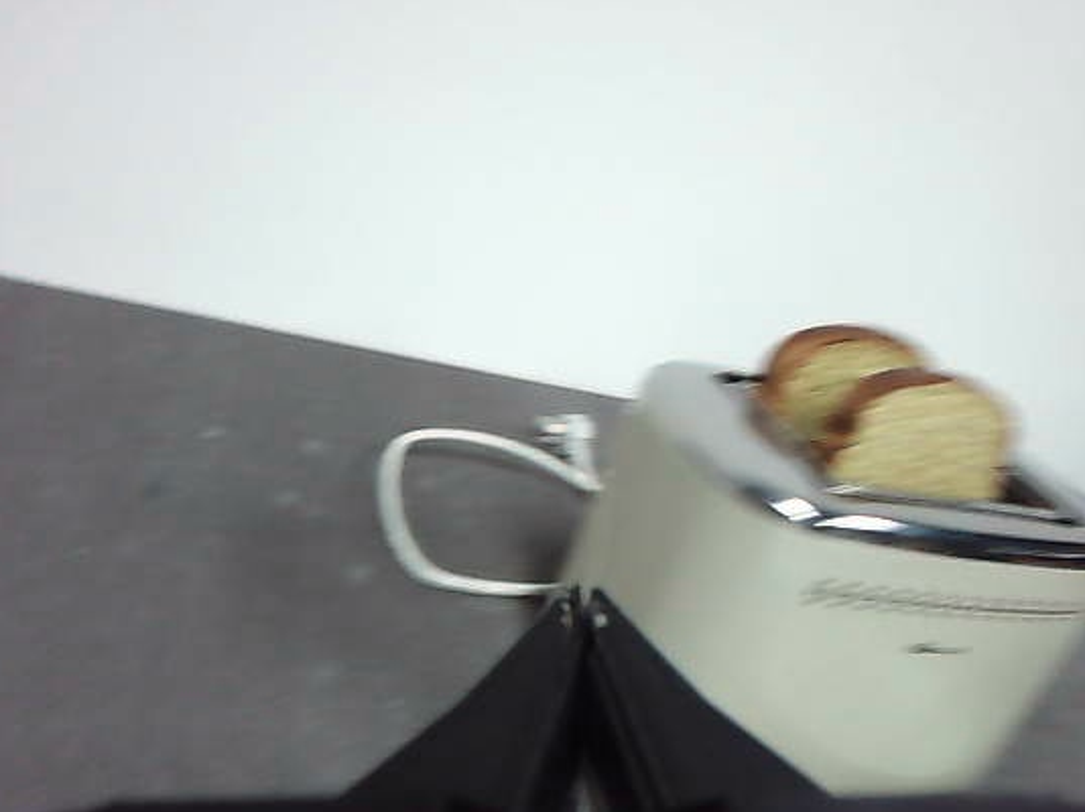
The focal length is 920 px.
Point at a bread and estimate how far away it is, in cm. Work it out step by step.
Position in the image: (917, 439)
Opposite edges: (826, 420), (1006, 443)
Size in pixels = √((1006 − 826)² + (443 − 420)²) = 181 px
Physical size ≈ 9.0 cm
Depth = focal length × physical size ÷ size in pixels = 920 × 9.0 ÷ 181 = 45.7 cm
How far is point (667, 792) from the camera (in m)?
0.08
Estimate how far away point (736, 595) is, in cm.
38.2
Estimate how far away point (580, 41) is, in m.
0.78
